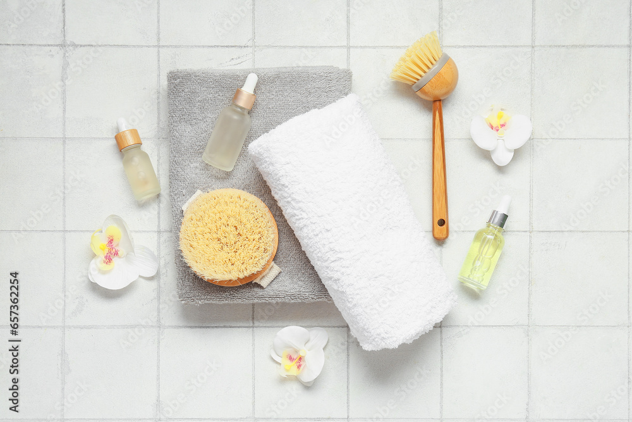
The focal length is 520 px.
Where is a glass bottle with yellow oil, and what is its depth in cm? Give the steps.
Location: (485, 249)
Opposite edges: (470, 286), (508, 195)
Apparent size = sqrt((508 - 470)^2 + (286 - 195)^2) = 99 px
Physical size: about 11.1 cm
Distance from the camera = focal length * physical size / apparent size = 520 * 11.1 / 99 = 58.3 cm
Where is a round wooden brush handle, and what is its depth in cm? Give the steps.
Location: (438, 175)
Opposite edges: (437, 100), (440, 240)
Apparent size = sqrt((440 - 437)^2 + (240 - 100)^2) = 140 px
Physical size: about 15.3 cm
Distance from the camera = focal length * physical size / apparent size = 520 * 15.3 / 140 = 56.8 cm
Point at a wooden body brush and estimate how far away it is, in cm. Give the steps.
Location: (432, 88)
Opposite edges: (425, 37), (443, 238)
Apparent size = sqrt((443 - 425)^2 + (238 - 37)^2) = 202 px
Physical size: about 21.9 cm
Distance from the camera = focal length * physical size / apparent size = 520 * 21.9 / 202 = 56.4 cm
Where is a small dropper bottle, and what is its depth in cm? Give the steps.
Location: (231, 128)
Opposite edges: (216, 166), (253, 73)
Apparent size = sqrt((253 - 216)^2 + (166 - 73)^2) = 100 px
Physical size: about 10.5 cm
Distance from the camera = focal length * physical size / apparent size = 520 * 10.5 / 100 = 54.6 cm
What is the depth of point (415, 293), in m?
0.525
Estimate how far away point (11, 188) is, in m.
0.584
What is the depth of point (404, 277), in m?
0.523
